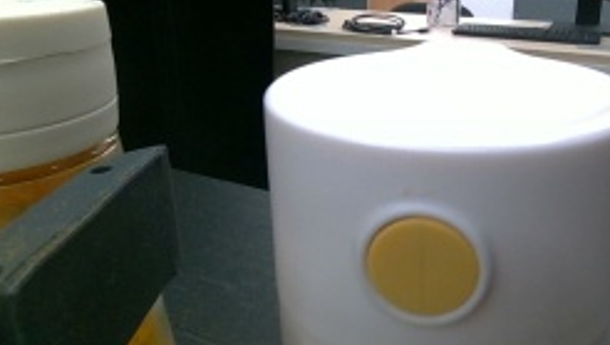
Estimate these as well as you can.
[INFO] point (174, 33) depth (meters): 1.5
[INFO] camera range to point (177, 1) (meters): 1.5
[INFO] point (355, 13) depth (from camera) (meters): 2.1
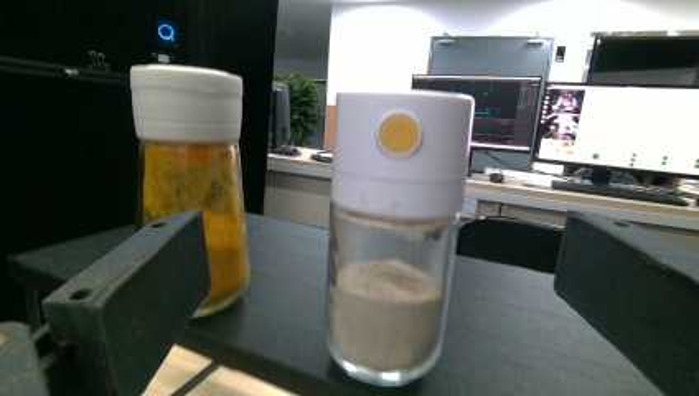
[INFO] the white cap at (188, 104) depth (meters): 0.2
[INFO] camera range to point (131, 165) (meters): 1.4
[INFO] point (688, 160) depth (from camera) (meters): 1.4
